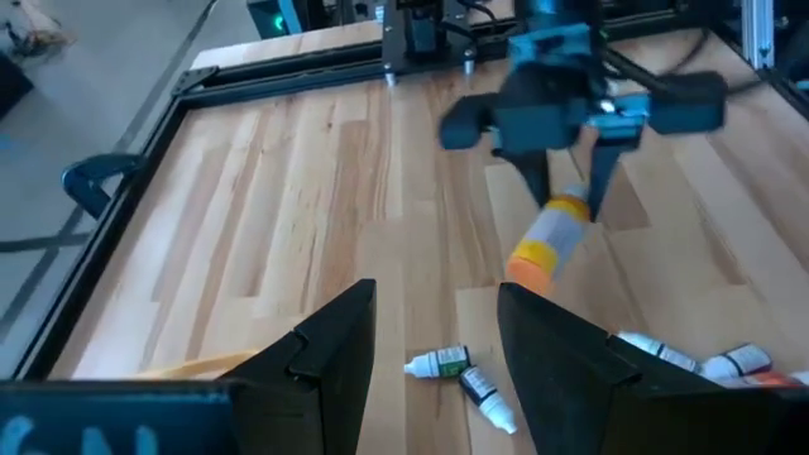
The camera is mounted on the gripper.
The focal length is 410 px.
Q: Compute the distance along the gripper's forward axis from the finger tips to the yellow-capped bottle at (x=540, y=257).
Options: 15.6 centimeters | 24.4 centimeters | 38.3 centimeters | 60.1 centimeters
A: 15.6 centimeters
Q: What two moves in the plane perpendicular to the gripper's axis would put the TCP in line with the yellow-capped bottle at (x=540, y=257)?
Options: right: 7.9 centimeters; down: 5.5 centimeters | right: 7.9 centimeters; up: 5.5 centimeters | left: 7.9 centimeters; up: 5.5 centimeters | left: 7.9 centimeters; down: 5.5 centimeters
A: right: 7.9 centimeters; down: 5.5 centimeters
